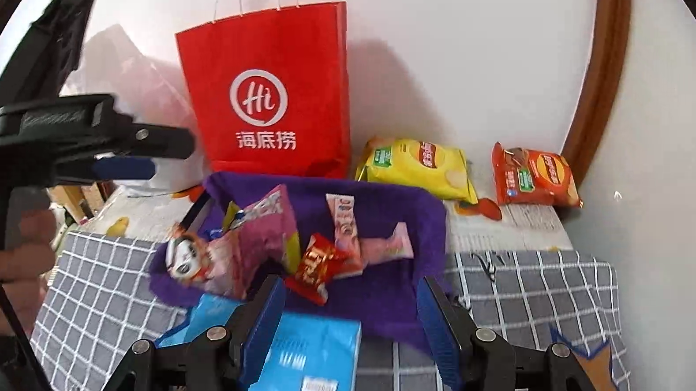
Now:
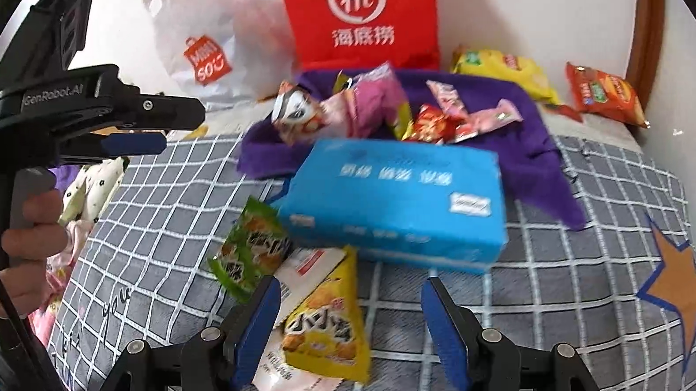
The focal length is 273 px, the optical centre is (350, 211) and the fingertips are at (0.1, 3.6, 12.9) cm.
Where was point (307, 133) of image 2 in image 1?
[195, 282]
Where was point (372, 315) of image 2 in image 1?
out of view
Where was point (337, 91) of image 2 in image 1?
[224, 232]
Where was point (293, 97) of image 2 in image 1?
[181, 246]
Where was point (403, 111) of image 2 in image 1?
[292, 243]
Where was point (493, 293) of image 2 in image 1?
out of view
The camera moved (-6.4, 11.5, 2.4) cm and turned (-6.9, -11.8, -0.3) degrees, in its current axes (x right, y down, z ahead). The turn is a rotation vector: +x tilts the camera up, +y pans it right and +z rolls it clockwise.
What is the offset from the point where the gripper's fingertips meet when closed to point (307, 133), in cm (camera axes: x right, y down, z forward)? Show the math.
Match in image 1: (195, 282)
Lens distortion: too large to triangulate
Depth by eye ≈ 24.6 cm
Right of the camera ≈ -4.1 cm
Down from the camera ≈ -7.3 cm
Offset = (right, down, depth) - fingertips = (-4.1, -7.3, 24.6) - (0.1, 3.6, 12.9) = (-4.2, -10.9, 11.7) cm
Between the fingers? no
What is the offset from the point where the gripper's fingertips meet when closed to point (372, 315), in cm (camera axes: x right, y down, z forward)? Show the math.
Match in image 1: out of view, so can't triangulate
Depth by eye ≈ 18.5 cm
Right of the camera ≈ 1.5 cm
Down from the camera ≈ 7.5 cm
Offset = (right, down, depth) - fingertips = (1.5, 7.5, 18.5) - (0.1, 3.6, 12.9) = (1.4, 3.9, 5.6) cm
Between the fingers? no
